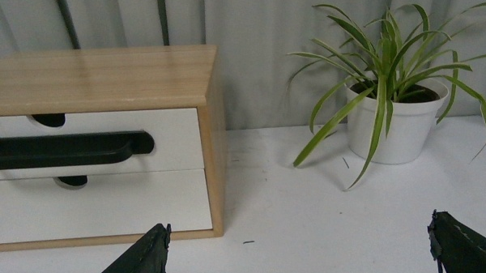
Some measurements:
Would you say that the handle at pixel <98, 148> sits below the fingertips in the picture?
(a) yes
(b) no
(b) no
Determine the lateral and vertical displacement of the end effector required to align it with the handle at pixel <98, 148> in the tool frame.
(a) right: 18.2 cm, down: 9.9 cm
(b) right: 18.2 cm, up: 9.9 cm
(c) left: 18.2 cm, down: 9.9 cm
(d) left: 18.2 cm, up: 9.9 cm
(c) left: 18.2 cm, down: 9.9 cm
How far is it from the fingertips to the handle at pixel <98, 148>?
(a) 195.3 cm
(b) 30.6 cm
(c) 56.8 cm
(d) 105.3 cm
(b) 30.6 cm
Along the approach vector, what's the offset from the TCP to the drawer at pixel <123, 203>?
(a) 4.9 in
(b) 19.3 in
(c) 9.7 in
(c) 9.7 in
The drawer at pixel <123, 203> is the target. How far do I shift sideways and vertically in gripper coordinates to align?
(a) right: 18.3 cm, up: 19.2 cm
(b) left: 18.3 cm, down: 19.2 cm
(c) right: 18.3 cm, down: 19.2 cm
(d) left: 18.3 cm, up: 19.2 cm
(b) left: 18.3 cm, down: 19.2 cm
